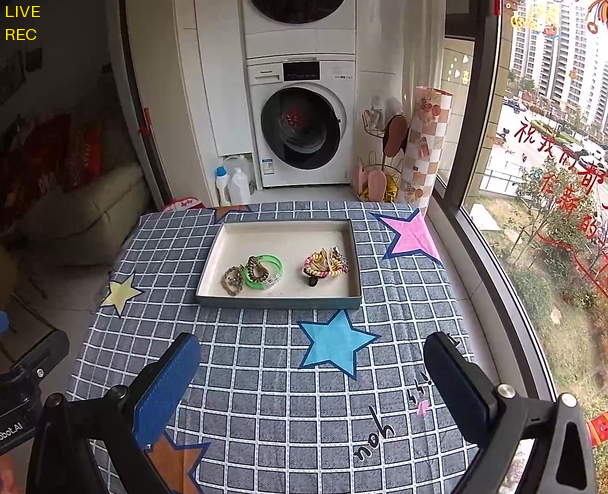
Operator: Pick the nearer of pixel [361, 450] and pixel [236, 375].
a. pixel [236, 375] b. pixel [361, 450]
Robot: b.
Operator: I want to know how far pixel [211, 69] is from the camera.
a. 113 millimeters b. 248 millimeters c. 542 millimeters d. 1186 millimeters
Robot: d.
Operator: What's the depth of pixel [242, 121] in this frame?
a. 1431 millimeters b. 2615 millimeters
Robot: a.
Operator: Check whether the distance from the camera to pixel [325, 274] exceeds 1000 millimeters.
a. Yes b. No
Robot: b.
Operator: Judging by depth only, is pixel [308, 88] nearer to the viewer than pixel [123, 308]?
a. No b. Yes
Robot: a.
